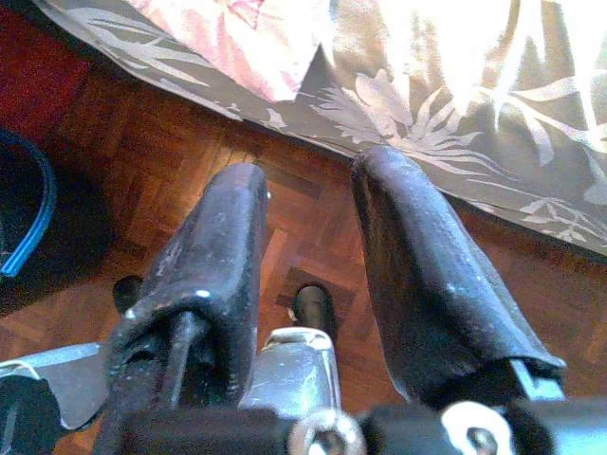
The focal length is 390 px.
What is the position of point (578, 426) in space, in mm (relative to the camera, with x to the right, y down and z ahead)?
(37, 27, 50)

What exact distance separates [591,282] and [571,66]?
573 millimetres

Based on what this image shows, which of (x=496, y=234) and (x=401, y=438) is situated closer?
(x=401, y=438)

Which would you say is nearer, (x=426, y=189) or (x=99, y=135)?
(x=426, y=189)

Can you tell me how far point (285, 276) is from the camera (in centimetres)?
70.0

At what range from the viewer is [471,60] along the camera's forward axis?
0.26 m

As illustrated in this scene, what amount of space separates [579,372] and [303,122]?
67.3 cm

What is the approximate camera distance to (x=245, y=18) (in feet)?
0.85

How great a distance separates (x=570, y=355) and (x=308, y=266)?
496mm

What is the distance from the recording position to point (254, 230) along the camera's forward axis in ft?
0.23

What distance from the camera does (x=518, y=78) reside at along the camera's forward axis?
0.26 meters

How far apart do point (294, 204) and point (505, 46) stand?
47.7 cm

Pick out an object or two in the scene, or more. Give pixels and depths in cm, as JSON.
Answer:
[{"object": "grey leaf-patterned bed skirt", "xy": [455, 151], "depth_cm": 33.6}]

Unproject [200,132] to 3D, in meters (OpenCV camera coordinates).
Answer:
(-0.185, -0.172, 0.705)

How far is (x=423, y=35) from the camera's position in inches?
10.21

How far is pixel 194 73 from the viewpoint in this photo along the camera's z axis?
0.40 m

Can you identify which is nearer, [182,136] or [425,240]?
[425,240]

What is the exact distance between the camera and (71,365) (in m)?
0.39
